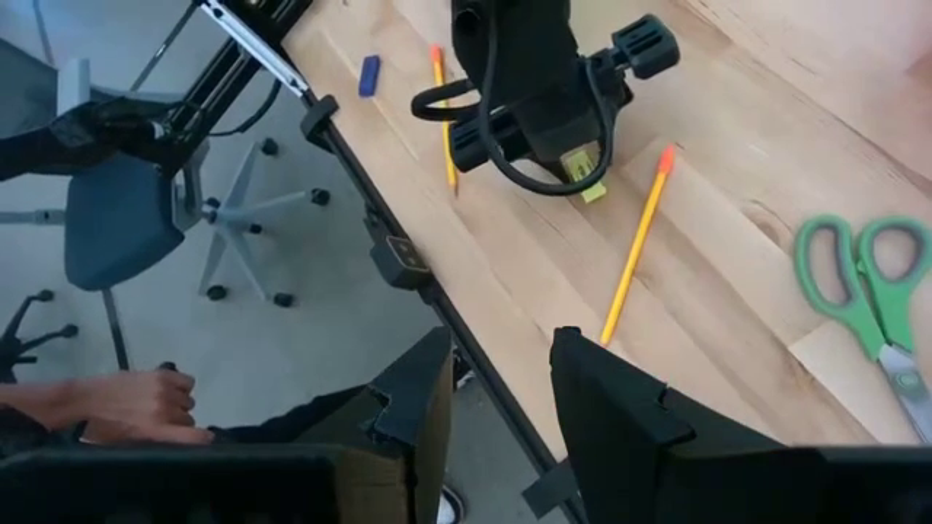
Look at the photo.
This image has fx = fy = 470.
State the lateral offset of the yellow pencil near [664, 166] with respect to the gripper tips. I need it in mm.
right: 157mm
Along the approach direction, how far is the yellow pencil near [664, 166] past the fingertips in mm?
301mm
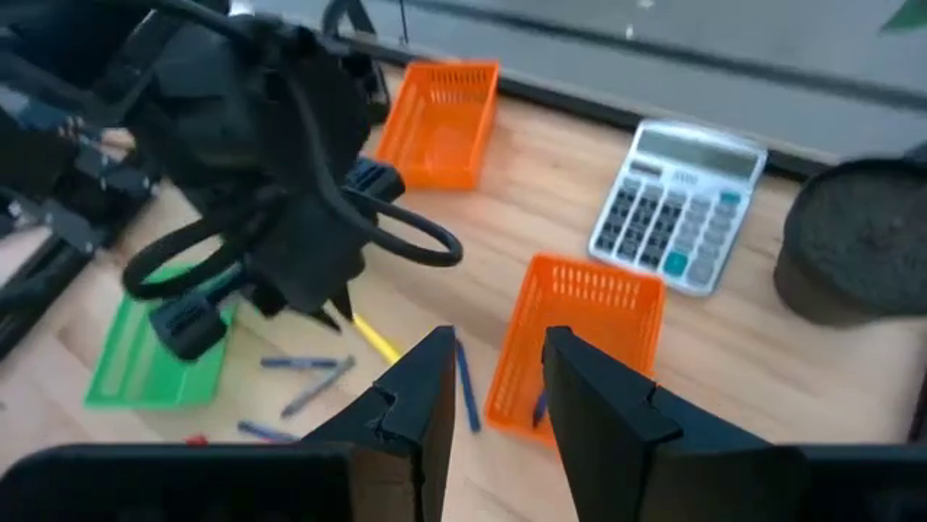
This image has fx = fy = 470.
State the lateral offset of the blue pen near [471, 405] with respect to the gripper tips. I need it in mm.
left: 1mm
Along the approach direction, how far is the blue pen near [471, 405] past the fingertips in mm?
257mm
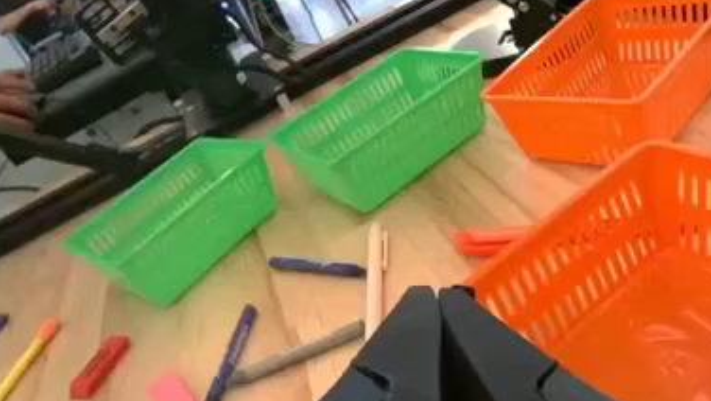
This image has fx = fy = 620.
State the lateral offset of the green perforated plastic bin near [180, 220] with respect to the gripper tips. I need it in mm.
left: 158mm
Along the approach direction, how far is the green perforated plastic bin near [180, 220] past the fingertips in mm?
316mm
